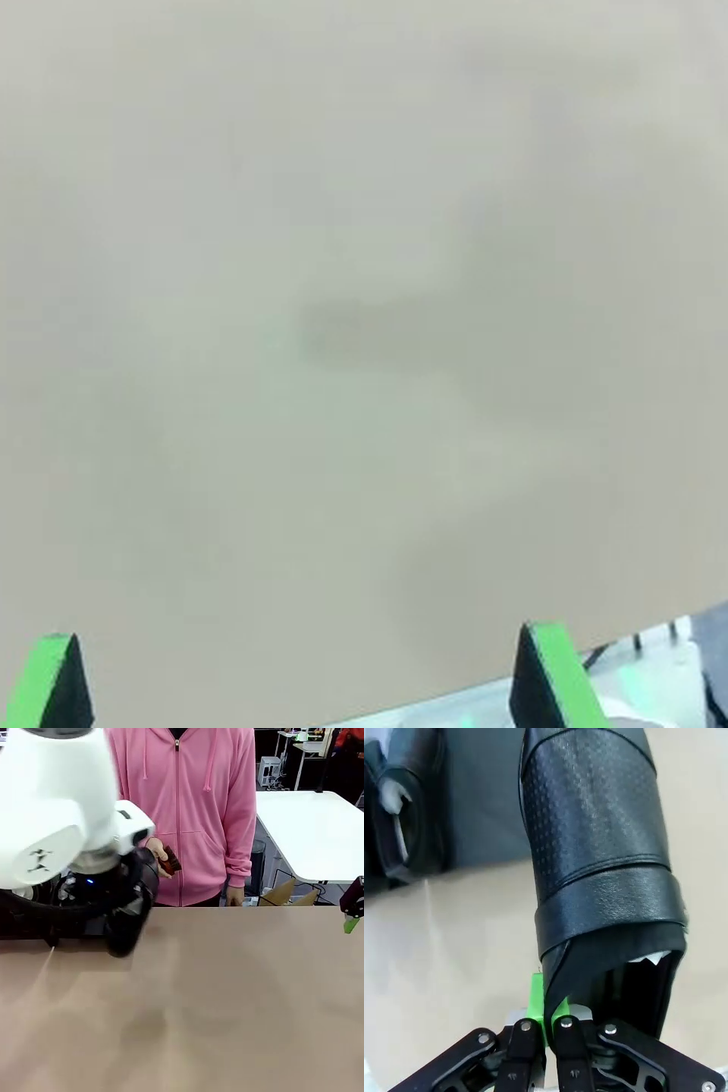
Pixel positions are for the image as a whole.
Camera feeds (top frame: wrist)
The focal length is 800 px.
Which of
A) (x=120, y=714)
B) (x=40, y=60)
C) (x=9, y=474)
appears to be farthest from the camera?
(x=120, y=714)

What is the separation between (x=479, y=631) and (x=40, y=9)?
387 mm

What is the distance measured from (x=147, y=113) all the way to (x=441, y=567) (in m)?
0.266

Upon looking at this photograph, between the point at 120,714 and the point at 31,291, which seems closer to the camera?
the point at 31,291

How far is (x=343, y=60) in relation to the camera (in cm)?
35.1

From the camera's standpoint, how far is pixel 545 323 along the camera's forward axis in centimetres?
37.8

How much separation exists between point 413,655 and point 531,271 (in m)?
0.210

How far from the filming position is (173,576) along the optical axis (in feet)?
1.309

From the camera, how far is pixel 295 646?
0.409 meters

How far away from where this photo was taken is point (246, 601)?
0.403 meters

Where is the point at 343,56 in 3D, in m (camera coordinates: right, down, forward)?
(-0.007, -0.141, 0.350)

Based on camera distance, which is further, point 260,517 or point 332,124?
point 260,517

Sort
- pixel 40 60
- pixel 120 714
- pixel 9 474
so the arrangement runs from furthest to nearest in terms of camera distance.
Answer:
pixel 120 714
pixel 9 474
pixel 40 60

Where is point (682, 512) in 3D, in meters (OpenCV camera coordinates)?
(0.170, 0.076, 0.399)

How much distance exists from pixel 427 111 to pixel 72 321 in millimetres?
196

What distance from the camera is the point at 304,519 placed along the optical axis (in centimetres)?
39.4

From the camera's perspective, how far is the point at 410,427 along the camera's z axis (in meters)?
0.386

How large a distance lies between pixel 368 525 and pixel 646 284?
182 millimetres

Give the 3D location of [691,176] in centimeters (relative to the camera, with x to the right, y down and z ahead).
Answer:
(16.1, -9.3, 36.4)

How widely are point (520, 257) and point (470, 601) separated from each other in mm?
177

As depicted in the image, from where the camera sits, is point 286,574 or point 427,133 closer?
point 427,133

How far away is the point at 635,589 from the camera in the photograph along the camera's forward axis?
408 mm

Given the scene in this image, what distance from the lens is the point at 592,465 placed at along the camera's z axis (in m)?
0.393
